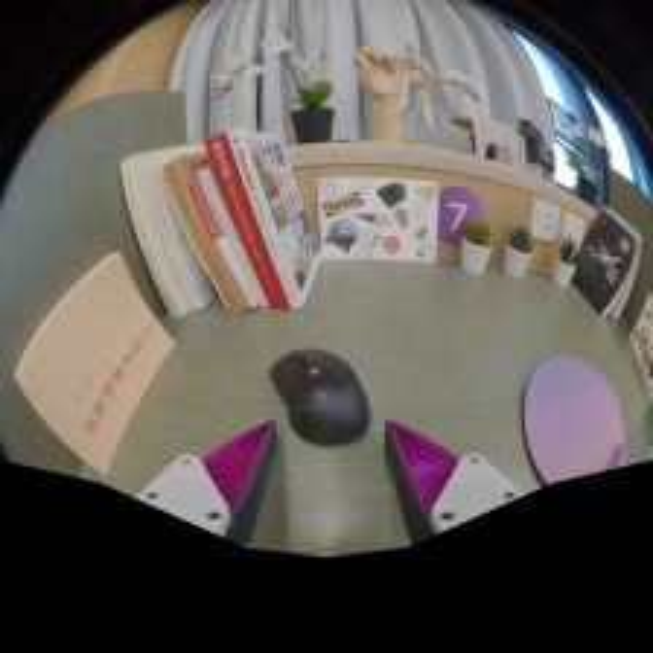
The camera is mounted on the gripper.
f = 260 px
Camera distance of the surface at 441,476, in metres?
Approximately 0.086 metres.

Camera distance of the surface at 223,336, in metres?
Approximately 0.314 metres.

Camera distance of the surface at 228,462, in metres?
Approximately 0.101 metres.

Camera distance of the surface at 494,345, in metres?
Approximately 0.265 metres.

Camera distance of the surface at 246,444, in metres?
Approximately 0.121 metres.

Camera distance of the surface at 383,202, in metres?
Approximately 0.395 metres.

